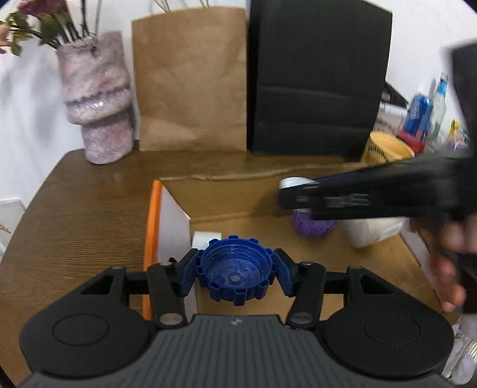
From the image, the width of the blue cap is estimated at 0.047 m.
The photo places the box seen at (239, 203) at a depth of 0.265 m.
Between the blue cap and the brown bag, the one more in the foreground is the blue cap.
